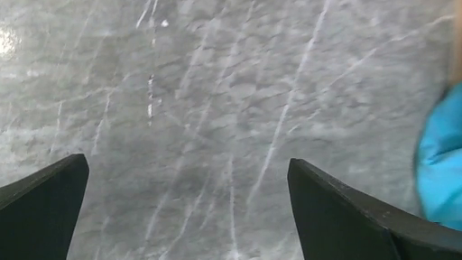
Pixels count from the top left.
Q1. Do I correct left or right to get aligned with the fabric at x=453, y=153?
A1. right

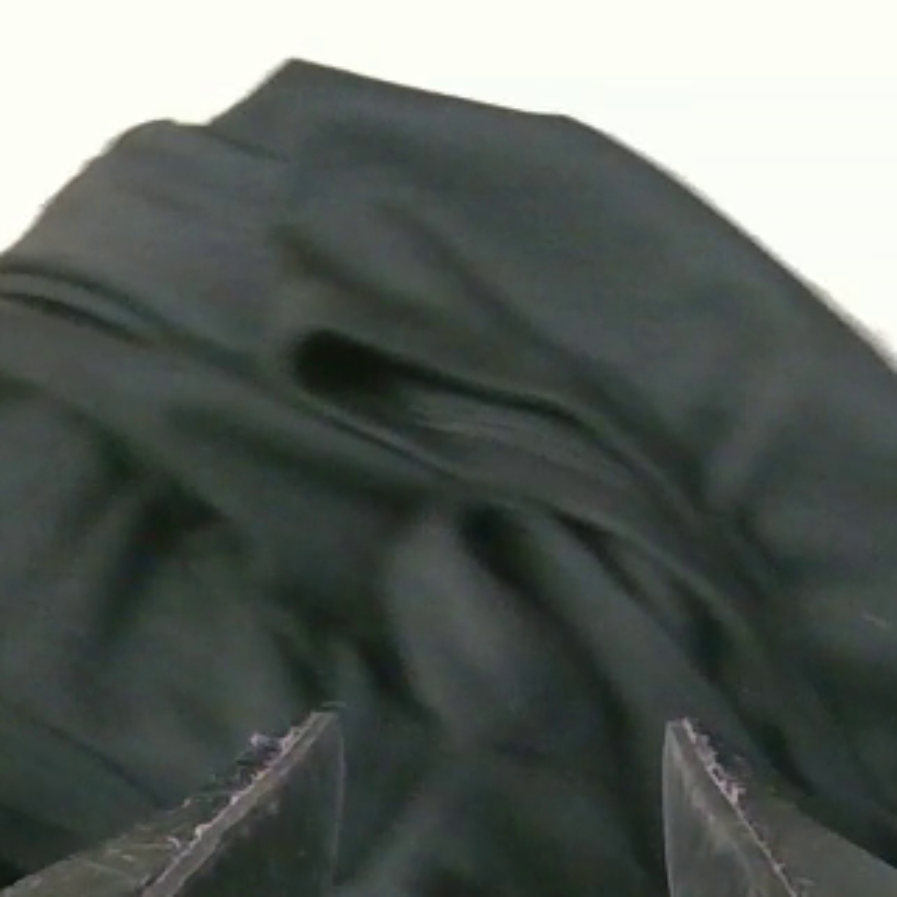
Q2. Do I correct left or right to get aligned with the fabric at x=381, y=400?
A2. left

